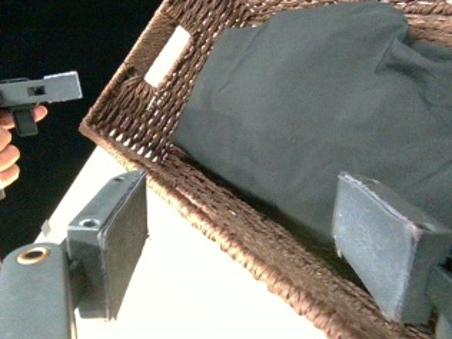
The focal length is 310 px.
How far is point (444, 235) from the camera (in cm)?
6.2
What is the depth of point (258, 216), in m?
0.275
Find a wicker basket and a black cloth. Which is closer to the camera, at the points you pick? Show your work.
Wicker basket: at (129, 123), depth ≈ 36.8 cm
Black cloth: at (326, 96), depth ≈ 23.0 cm
Depths: 23.0 < 36.8
Closer: black cloth
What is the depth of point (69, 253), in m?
0.067
